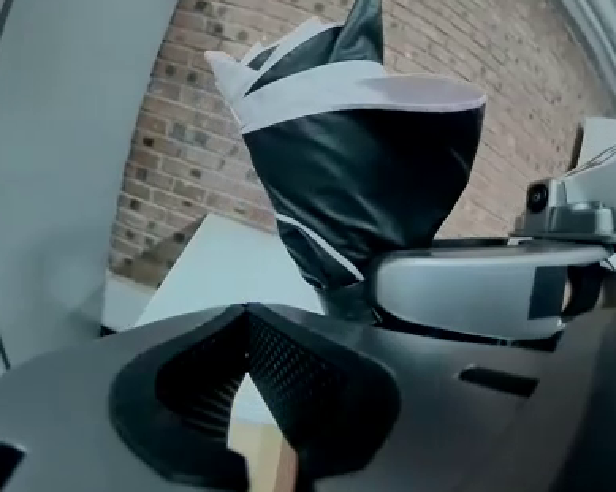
Which of the point at (186, 41) and the point at (68, 244) is the camera farther from?
the point at (186, 41)
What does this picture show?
A wide-angle view past a dark gripper with textured black pads holding a pale, wooden-looking piece, with a black and white shiny folded item and grey equipment in front of a brick wall.
Relative to the camera, is the point at (322, 140) nearer than the point at (230, 41)?
yes
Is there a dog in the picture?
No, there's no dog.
depth from camera for the spot near (363, 163)
Maybe 10.8 cm.
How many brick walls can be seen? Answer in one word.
One
Determine whether the point at (239, 35) is located at a distance greater than 30 cm from the camera.
yes
